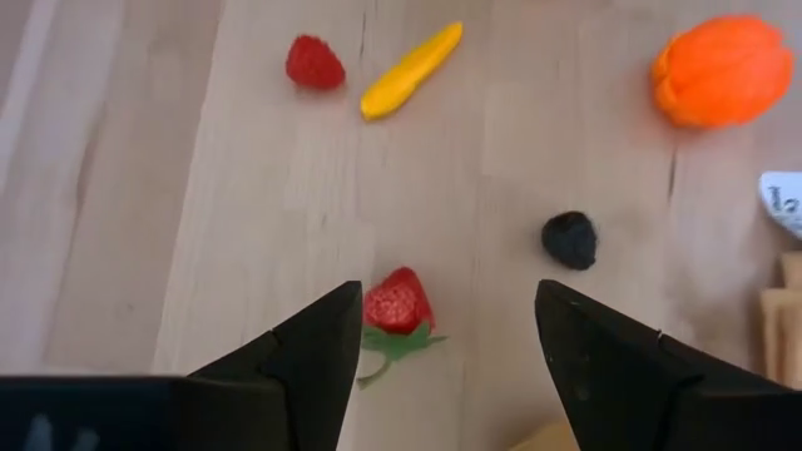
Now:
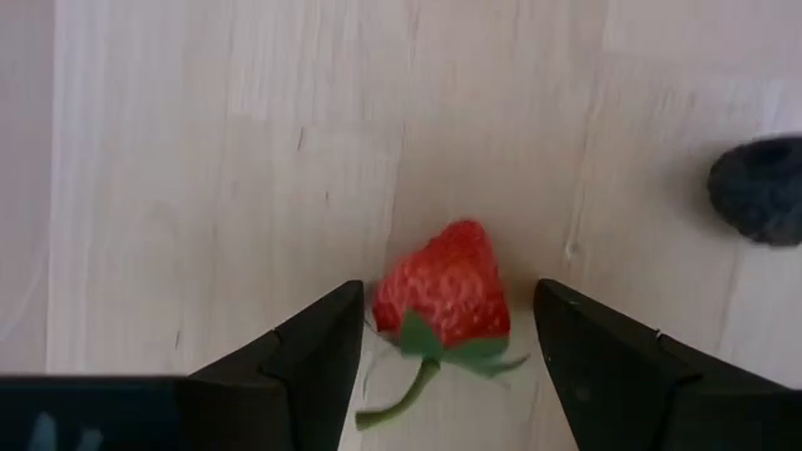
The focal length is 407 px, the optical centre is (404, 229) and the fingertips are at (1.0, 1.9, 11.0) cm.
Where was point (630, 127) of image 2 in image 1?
[499, 211]
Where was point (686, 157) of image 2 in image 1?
[529, 224]
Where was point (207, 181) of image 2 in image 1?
[270, 246]
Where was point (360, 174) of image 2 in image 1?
[354, 240]
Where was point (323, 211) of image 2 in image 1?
[335, 263]
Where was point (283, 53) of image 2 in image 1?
[315, 175]
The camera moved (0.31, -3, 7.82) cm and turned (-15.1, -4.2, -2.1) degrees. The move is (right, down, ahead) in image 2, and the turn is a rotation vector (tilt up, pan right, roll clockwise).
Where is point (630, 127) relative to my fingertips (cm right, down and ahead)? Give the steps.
Match in image 1: (499, 211)
Lens distortion: small
Without the rotation = (499, 211) rotated by (15.1, 4.2, 2.1) degrees = (539, 102)
Shift in x = 539 - 630 = -91 px
Pixels from centre = 539 - 404 = 135 px
Depth = (focal length * move right - pixels from centre * move ahead) / shift = (407 * 0.31 - 135 * 7.82) / (-91) = (126.17 - 1055.7) / (-91) = -929.53 / (-91) = 10.2 cm
Right of the camera = (x - centre x) * depth / focal length = (630 - 404) * 10.2 / 407 = 5.7 cm
Down from the camera = (y - centre y) * depth / focal length = (127 - 229) * 10.2 / 407 = -2.6 cm
Offset = (right, down, depth) - fingertips = (5.7, -2.6, 10.2) - (1.0, 1.9, 11.0) = (4.7, -4.5, -0.8) cm
Between the fingers? no
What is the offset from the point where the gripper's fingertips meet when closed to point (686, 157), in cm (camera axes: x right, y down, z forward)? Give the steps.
Match in image 1: (529, 224)
Lens distortion: small
Without the rotation = (529, 224) rotated by (15.1, 4.2, 2.1) degrees = (570, 118)
Shift in x = 570 - 686 = -116 px
Pixels from centre = 570 - 404 = 166 px
Depth = (focal length * move right - pixels from centre * move ahead) / shift = (407 * 0.31 - 166 * 7.82) / (-116) = (126.17 - 1298.12) / (-116) = -1171.95 / (-116) = 10.1 cm
Right of the camera = (x - centre x) * depth / focal length = (686 - 404) * 10.1 / 407 = 7.0 cm
Down from the camera = (y - centre y) * depth / focal length = (157 - 229) * 10.1 / 407 = -1.8 cm
Offset = (right, down, depth) - fingertips = (7.0, -1.8, 10.1) - (1.0, 1.9, 11.0) = (6.0, -3.7, -0.9) cm
Between the fingers? no
